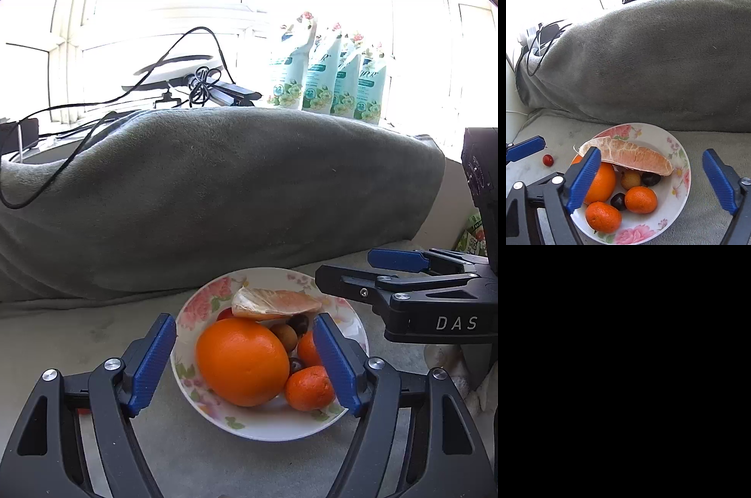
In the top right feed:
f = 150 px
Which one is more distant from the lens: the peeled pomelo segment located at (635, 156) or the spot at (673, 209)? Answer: Looks like the peeled pomelo segment located at (635, 156).
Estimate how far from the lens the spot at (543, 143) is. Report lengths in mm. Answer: Looks like 166 mm.
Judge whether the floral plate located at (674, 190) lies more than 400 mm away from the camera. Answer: No.
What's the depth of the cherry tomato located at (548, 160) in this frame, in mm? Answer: About 279 mm.
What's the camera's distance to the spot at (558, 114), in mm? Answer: 414 mm or so.
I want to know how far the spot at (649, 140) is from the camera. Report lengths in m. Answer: Its depth is about 0.217 m.
